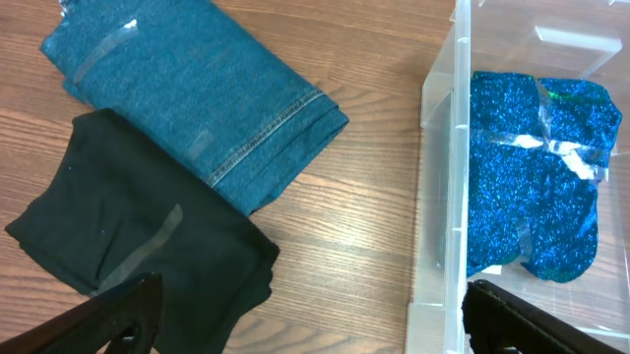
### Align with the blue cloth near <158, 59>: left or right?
left

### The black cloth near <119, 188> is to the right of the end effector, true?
no

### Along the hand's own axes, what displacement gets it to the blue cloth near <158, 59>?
left 16.6 cm / up 3.7 cm / forward 28.4 cm

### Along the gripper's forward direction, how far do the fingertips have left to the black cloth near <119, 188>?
19.4 cm

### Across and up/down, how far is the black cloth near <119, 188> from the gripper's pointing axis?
left 18.6 cm / down 6.9 cm

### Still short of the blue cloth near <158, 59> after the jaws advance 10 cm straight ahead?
yes

